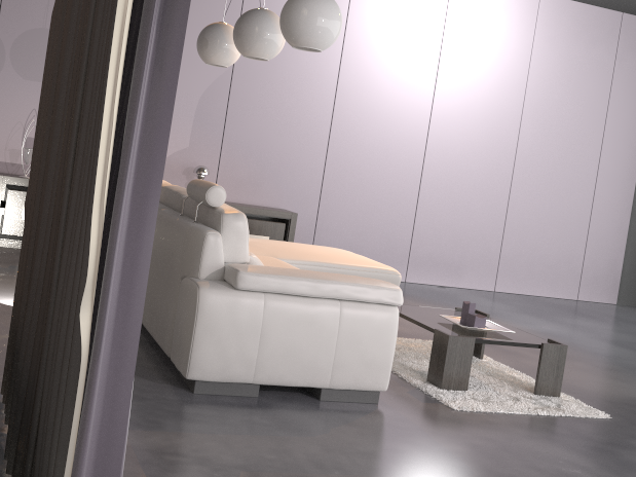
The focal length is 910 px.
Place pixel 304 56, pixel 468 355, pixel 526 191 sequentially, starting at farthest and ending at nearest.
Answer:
pixel 526 191 → pixel 304 56 → pixel 468 355

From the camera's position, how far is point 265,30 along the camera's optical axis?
503 cm

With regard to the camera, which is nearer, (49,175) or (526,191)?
(49,175)

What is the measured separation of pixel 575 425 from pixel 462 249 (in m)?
4.76

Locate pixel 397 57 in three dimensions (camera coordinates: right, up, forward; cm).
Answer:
(74, 170, 849)

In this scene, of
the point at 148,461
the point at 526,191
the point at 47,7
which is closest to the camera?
the point at 148,461

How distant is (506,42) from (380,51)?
1349 millimetres

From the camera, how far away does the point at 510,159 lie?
29.7 ft

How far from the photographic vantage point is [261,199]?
8204 millimetres

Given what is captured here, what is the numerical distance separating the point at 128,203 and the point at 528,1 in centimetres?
763

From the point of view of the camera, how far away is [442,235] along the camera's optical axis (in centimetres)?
890

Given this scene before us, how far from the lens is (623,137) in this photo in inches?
375

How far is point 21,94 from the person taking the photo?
7.34m

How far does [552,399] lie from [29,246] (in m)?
2.84

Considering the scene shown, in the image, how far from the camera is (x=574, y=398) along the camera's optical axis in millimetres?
4879

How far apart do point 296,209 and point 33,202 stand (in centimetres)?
523

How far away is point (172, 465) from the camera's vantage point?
2945mm

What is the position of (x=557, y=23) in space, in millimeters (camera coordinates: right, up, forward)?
(2391, 2151, 9055)

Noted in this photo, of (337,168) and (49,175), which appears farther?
(337,168)

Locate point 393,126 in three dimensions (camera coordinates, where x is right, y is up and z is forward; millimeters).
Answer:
(708, 1054, 8570)

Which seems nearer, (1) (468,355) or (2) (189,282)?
(2) (189,282)

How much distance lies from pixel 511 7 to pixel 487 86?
0.81 meters

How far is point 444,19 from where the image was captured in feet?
28.3
